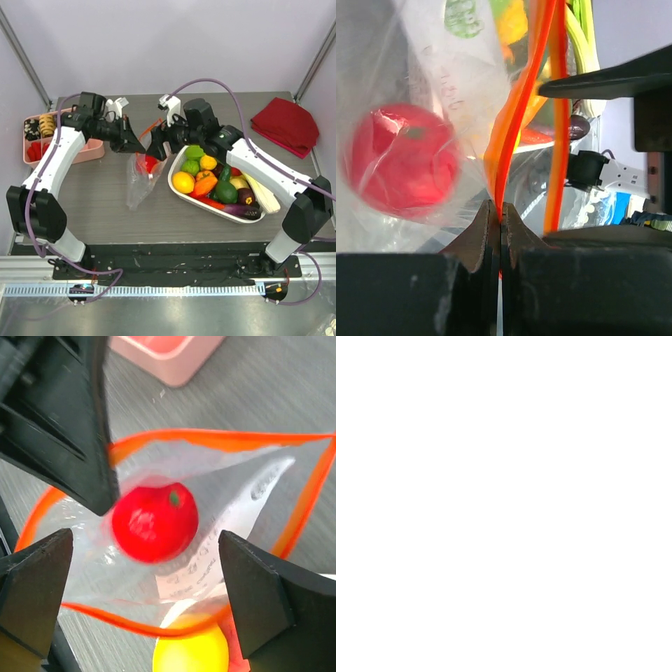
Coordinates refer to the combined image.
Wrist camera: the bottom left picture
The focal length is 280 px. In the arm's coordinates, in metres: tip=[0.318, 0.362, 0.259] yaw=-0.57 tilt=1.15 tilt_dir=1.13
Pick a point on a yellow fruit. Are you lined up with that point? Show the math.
Yellow fruit: pixel (194, 652)
Where the gripper would land if lowered vertically: (172, 549)
Offset right in the picture ≈ 0.011 m
Offset up in the picture ≈ -0.084 m
Picture right, in the arm's axes = (cos(yaw), sin(yaw)) = (cos(-0.57), sin(-0.57)) = (0.842, -0.540)
Picture up, in the arm's axes = (-sin(yaw), cos(yaw)) = (0.540, 0.842)
Move = offset right × picture right + offset up × picture up = 0.011 × (0.842, -0.540) + (-0.084) × (0.540, 0.842) = (-0.036, -0.077) m
New position = tip + move = (0.318, 0.362) + (-0.036, -0.077) = (0.282, 0.285) m
Length of the move = √((-0.036)² + (-0.077)²) = 0.085 m
Lined up (within 0.02 m)? 0.085 ≥ 0.02, so no
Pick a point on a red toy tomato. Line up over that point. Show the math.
Red toy tomato: pixel (154, 521)
Where the gripper would land if lowered vertically: (172, 549)
Offset right in the picture ≈ -0.011 m
Offset up in the picture ≈ 0.021 m
Picture right, in the arm's axes = (cos(yaw), sin(yaw)) = (cos(-0.57), sin(-0.57)) = (0.842, -0.540)
Picture up, in the arm's axes = (-sin(yaw), cos(yaw)) = (0.540, 0.842)
Move = offset right × picture right + offset up × picture up = -0.011 × (0.842, -0.540) + 0.021 × (0.540, 0.842) = (0.002, 0.024) m
New position = tip + move = (0.318, 0.362) + (0.002, 0.024) = (0.320, 0.386) m
Length of the move = √(0.002² + 0.024²) = 0.024 m
Lined up before moving (within 0.02 m)? 0.024 ≥ 0.02, so no
